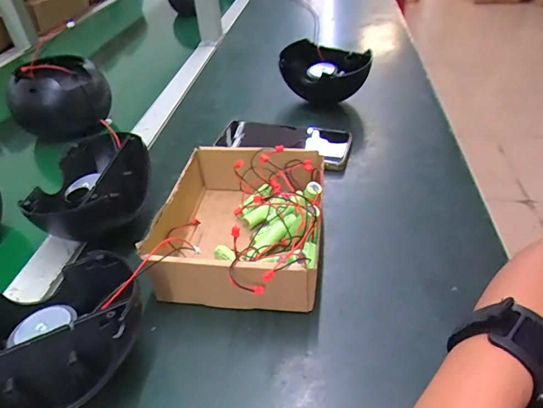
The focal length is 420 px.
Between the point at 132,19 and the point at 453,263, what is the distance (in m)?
1.542

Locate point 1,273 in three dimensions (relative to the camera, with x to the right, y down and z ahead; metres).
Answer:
(-0.314, 0.080, 0.487)

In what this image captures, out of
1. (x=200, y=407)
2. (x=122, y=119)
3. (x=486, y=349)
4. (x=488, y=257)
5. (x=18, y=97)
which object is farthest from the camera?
(x=122, y=119)

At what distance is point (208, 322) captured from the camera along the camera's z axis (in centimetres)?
33.5

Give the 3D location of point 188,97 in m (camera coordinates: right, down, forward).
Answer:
(-0.133, -0.170, 0.669)

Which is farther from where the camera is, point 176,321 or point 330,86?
point 330,86

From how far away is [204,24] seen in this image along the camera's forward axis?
88.6cm

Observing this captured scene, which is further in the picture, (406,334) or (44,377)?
(406,334)

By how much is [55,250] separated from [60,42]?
0.913 m

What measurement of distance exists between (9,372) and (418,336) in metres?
0.276

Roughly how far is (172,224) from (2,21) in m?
0.868

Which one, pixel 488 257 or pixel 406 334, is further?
pixel 488 257

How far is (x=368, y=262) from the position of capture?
380mm

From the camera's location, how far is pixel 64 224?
376 millimetres

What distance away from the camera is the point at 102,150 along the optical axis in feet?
1.490

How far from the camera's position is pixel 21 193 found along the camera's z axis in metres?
0.613

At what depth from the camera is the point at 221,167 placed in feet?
1.481

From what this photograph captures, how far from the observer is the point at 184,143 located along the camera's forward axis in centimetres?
55.4

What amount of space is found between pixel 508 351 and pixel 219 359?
7.44 inches

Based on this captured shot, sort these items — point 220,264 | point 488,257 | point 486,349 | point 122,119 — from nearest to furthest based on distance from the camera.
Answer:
point 486,349 → point 220,264 → point 488,257 → point 122,119

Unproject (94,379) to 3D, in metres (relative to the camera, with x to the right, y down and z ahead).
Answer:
(-0.113, 0.111, 0.266)

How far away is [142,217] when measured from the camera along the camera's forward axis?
439 mm

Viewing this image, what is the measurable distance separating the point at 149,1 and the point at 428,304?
5.831 feet
